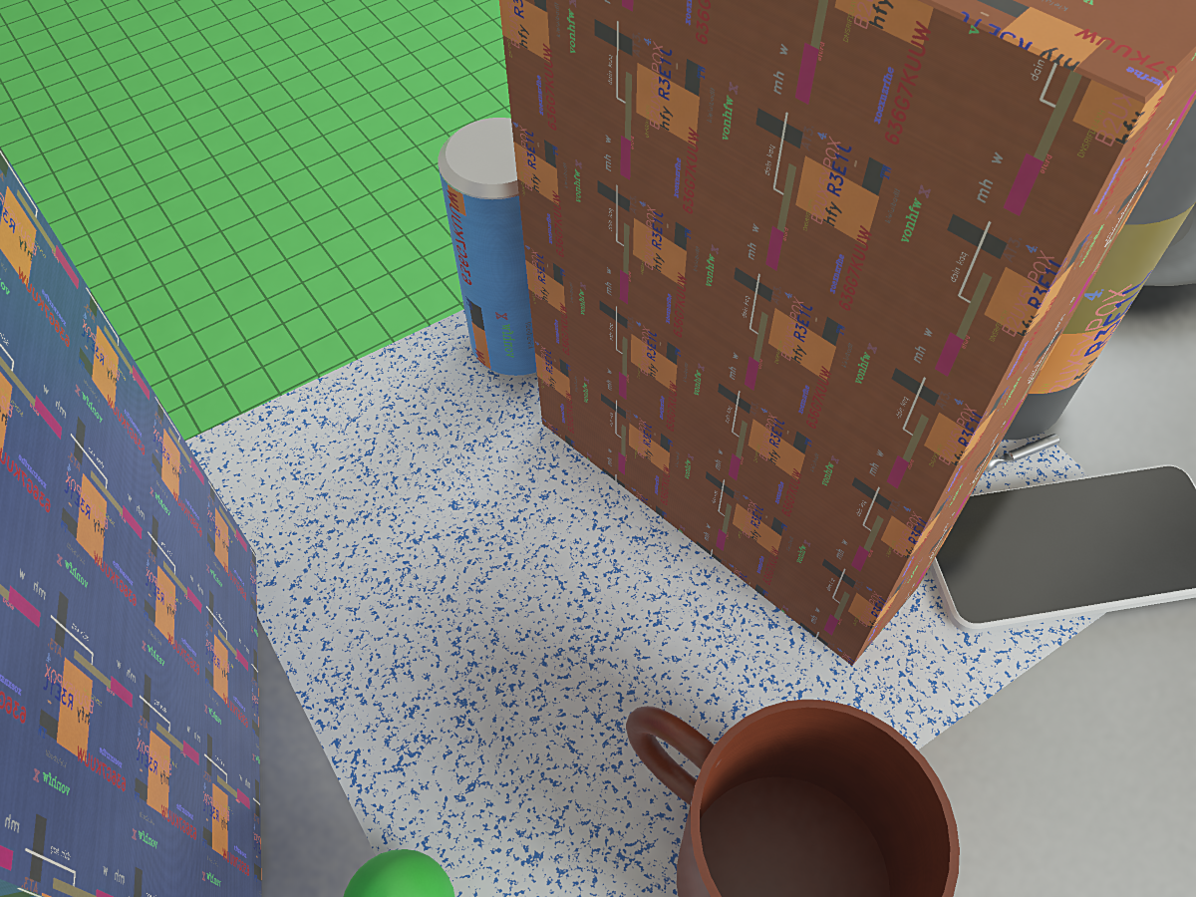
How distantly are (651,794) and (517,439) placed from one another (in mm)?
193

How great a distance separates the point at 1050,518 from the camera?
48.4 cm

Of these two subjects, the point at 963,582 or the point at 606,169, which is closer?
the point at 606,169

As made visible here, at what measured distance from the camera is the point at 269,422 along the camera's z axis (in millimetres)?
532

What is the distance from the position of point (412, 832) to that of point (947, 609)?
0.257 meters

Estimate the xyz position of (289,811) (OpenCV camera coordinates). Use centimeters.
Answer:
(-12.9, 15.2, 42.0)

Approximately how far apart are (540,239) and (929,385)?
17.6cm

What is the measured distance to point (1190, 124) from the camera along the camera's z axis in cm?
36.0

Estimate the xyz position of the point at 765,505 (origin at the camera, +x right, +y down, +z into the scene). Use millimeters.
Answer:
(69, 24, 415)

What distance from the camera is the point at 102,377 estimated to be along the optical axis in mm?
329

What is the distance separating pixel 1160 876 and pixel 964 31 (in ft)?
1.150

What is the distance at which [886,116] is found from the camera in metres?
0.249

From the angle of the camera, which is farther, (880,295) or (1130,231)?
(1130,231)

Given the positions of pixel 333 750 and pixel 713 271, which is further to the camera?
pixel 333 750

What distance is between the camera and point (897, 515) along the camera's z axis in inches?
13.90

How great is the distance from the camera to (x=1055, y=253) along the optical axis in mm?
239

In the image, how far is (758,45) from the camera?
263 millimetres
